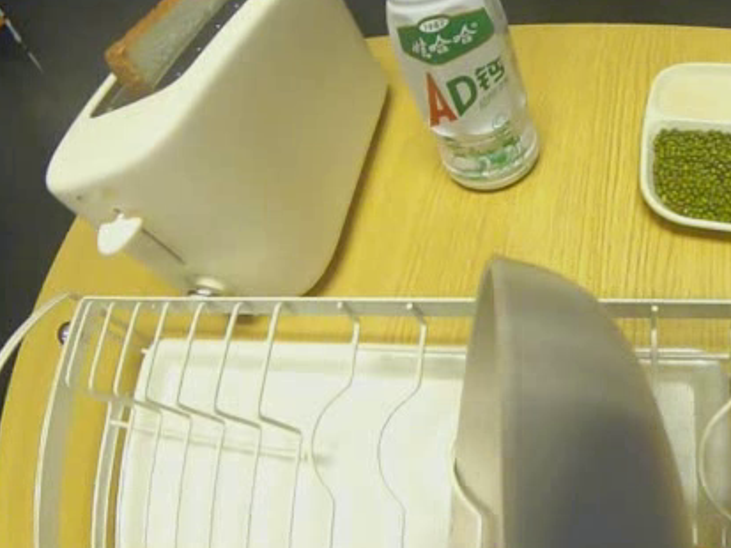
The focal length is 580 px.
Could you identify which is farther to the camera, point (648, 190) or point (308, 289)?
point (308, 289)

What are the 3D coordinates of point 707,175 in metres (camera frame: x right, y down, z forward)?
(0.192, -0.071, 0.291)

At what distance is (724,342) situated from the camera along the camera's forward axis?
0.24 meters

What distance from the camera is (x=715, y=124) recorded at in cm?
30.5

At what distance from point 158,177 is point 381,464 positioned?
0.19 m

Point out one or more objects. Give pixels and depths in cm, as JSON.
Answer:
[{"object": "dish rack", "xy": [324, 479], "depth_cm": 29.3}, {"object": "plastic bottle", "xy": [457, 55], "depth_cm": 26.6}]

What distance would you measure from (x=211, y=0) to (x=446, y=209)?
8.93 inches

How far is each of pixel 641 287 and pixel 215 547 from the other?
0.996 feet

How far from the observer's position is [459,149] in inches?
12.96

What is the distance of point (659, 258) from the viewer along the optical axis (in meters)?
0.29

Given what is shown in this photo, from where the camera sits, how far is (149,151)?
9.84 inches

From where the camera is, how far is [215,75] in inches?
10.34

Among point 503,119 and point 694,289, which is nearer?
point 694,289

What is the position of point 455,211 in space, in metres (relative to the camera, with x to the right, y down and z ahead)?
(0.055, -0.045, 0.363)

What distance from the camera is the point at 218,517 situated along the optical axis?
31.2 cm

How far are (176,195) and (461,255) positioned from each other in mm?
171

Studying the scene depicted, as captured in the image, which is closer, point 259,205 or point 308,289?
point 259,205

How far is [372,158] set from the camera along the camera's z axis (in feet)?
1.38
